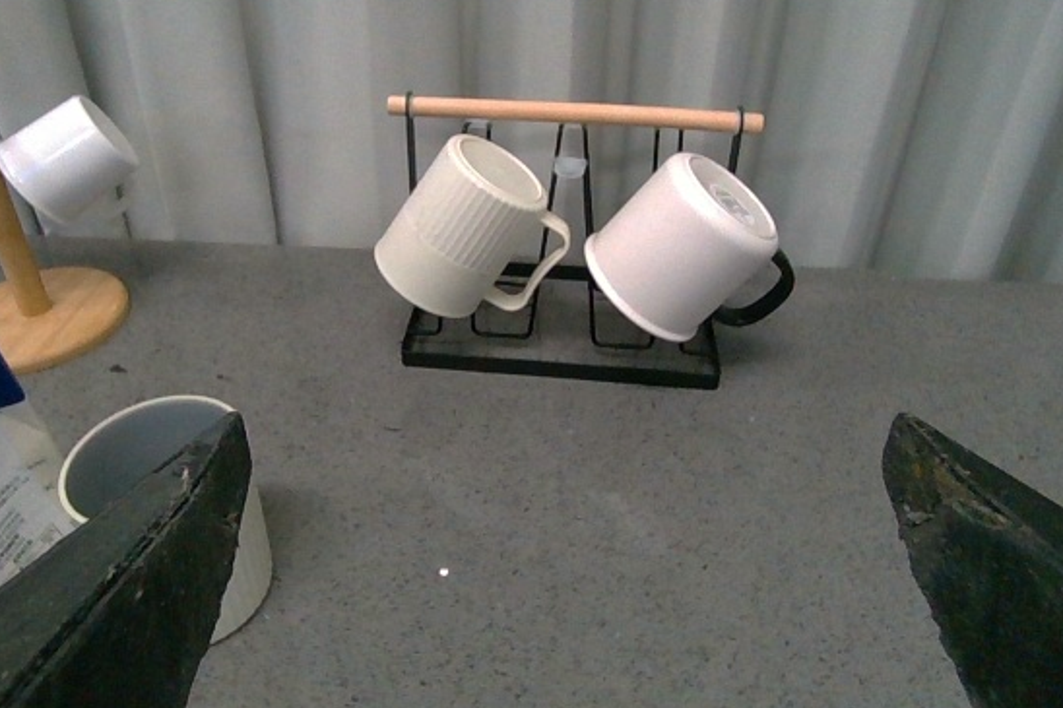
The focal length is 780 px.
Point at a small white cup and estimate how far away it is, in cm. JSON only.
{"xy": [64, 158], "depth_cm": 52.7}
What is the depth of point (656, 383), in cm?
54.2
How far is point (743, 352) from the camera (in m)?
0.575
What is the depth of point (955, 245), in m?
0.668
